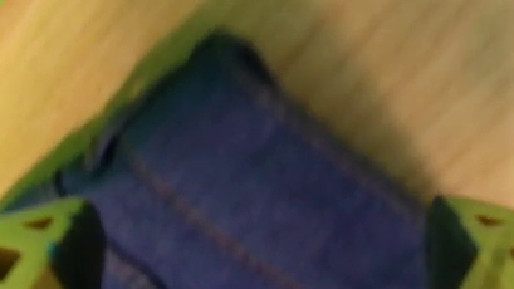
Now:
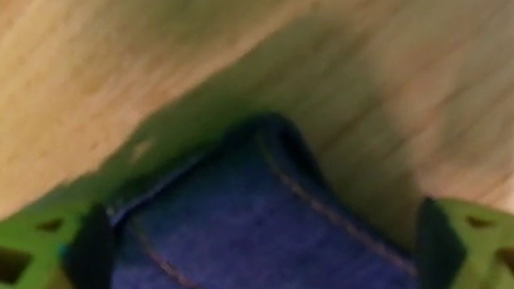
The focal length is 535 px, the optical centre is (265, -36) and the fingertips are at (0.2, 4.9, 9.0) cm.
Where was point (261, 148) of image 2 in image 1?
[226, 67]
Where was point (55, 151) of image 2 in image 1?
[67, 101]
